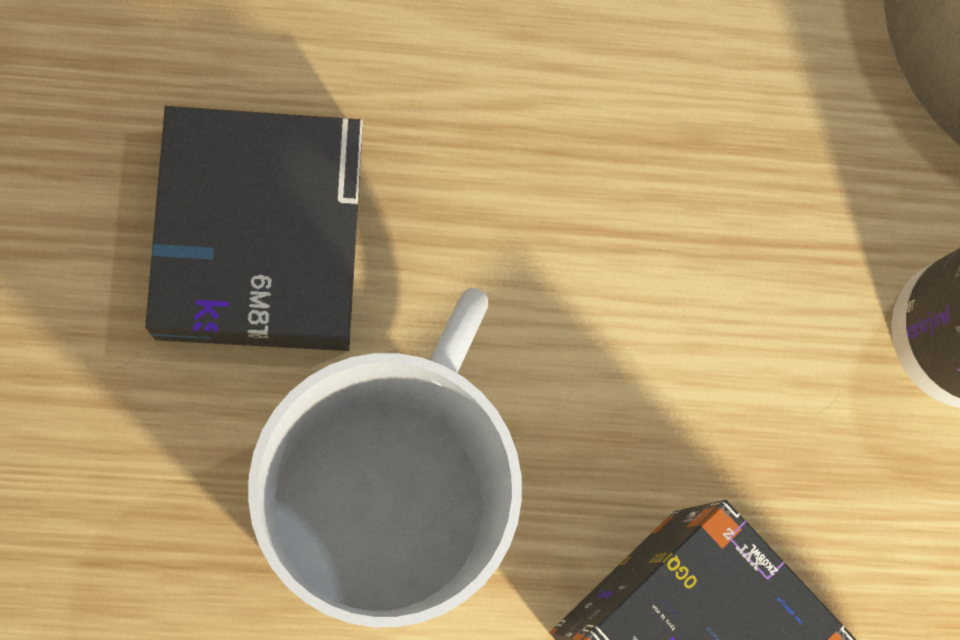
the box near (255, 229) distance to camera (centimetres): 52
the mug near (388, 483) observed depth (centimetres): 53
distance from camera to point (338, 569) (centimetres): 52
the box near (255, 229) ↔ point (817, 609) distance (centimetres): 24
